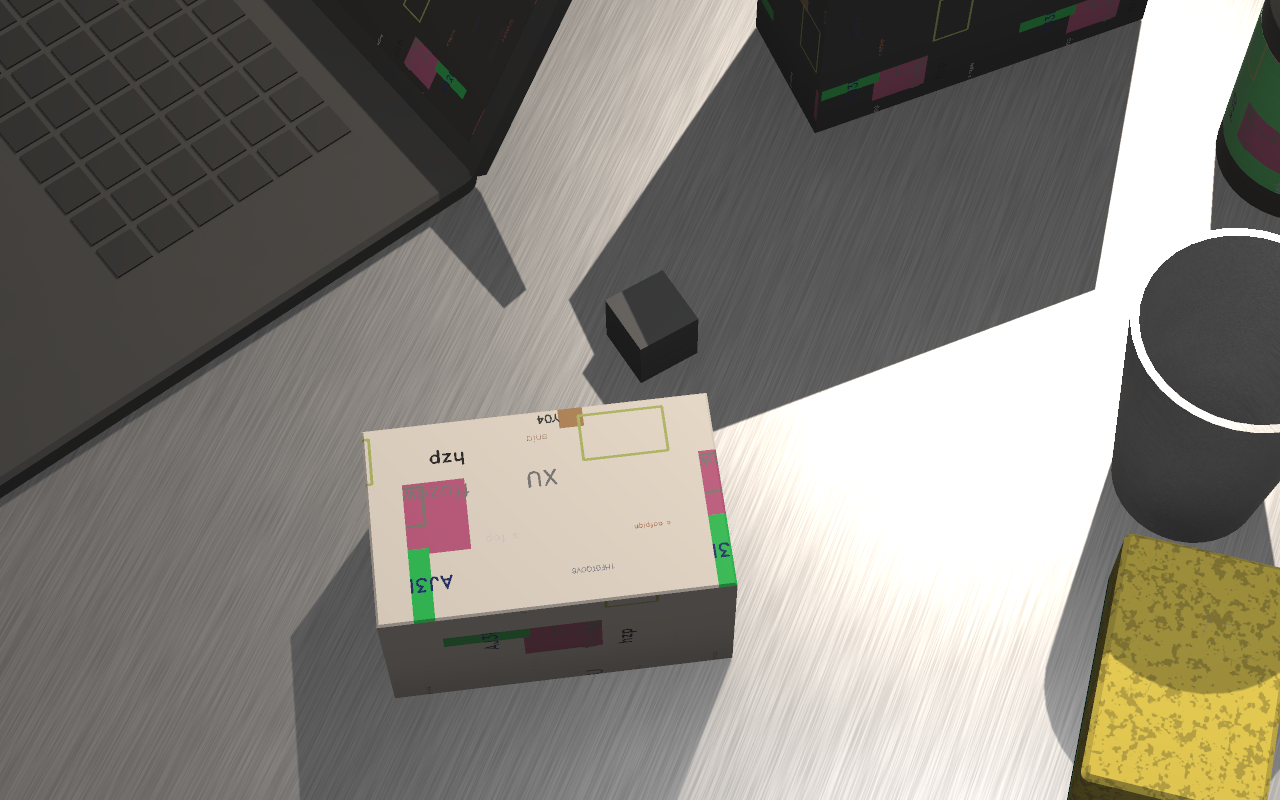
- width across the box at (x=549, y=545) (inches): 5
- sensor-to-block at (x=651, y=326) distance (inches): 35
